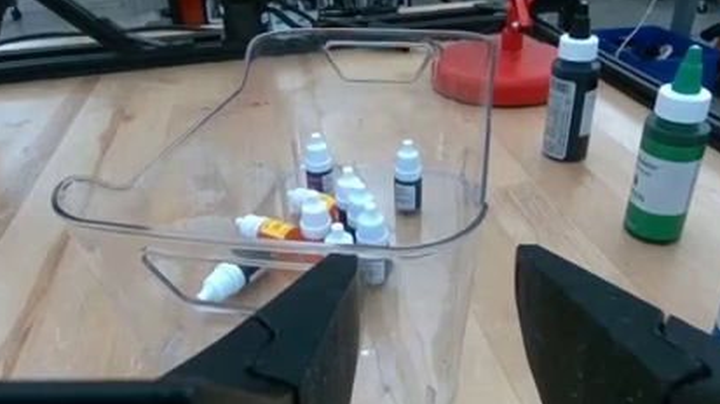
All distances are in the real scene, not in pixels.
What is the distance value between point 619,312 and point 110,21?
0.690 metres

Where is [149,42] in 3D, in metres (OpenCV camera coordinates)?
(-0.253, -0.192, 0.677)

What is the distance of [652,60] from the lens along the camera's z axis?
2.139 m

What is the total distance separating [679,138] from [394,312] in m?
0.210

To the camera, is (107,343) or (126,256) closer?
(126,256)

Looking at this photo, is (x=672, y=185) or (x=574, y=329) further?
(x=672, y=185)

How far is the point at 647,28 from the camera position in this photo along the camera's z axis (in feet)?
7.548

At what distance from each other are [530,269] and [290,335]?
4.6cm

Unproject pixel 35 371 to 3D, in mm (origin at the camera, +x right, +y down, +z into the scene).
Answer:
(-160, 84, 289)

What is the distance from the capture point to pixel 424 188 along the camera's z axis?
0.413 meters

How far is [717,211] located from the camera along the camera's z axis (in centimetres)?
36.8

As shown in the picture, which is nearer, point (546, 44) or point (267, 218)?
point (267, 218)

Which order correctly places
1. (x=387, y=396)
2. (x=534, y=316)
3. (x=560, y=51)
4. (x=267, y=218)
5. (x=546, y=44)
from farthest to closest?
1. (x=546, y=44)
2. (x=560, y=51)
3. (x=267, y=218)
4. (x=387, y=396)
5. (x=534, y=316)

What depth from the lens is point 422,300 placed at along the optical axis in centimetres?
20.2

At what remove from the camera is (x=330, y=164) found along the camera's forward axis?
14.68 inches

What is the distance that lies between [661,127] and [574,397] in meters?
0.276

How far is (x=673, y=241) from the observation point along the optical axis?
34.4cm

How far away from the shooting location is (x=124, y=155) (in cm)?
48.7

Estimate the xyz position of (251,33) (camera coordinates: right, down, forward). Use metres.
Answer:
(-0.132, -0.207, 0.687)

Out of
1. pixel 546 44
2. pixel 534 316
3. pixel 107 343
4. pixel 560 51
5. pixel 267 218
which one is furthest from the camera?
pixel 546 44

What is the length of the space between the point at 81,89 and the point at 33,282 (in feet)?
1.166

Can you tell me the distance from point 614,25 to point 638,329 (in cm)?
299.4

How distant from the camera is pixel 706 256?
331 mm
